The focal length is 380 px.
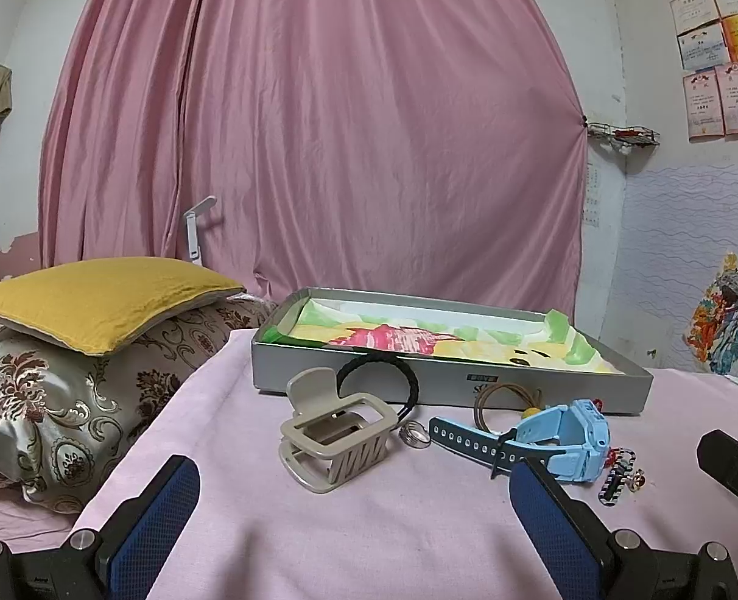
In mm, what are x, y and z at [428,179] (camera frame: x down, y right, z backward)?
(-443, 218, -1308)

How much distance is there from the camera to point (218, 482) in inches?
6.32

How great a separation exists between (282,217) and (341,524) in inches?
52.07

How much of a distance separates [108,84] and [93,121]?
0.600 feet

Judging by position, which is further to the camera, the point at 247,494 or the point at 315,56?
the point at 315,56

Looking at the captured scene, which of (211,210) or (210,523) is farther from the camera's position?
(211,210)

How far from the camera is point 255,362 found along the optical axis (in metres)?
0.25

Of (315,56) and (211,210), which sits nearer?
(315,56)

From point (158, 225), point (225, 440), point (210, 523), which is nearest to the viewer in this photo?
point (210, 523)

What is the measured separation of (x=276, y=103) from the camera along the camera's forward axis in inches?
49.49

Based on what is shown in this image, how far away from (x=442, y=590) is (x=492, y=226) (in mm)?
1370

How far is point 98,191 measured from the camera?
1315 millimetres

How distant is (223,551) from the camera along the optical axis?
119mm

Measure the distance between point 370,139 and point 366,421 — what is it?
4.180ft

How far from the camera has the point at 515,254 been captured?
1.39 metres

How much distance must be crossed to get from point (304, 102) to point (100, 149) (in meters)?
0.93

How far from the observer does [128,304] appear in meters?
0.47

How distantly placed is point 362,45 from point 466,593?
1.53 metres

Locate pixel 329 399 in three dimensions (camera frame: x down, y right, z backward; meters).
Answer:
(0.055, -0.022, -0.201)

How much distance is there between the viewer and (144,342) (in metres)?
0.55

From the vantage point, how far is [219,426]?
21.0 centimetres

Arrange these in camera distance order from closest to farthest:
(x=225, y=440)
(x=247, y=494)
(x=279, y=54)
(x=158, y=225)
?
(x=247, y=494), (x=225, y=440), (x=279, y=54), (x=158, y=225)

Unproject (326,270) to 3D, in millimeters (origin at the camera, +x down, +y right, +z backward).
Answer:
(-115, -160, -1422)
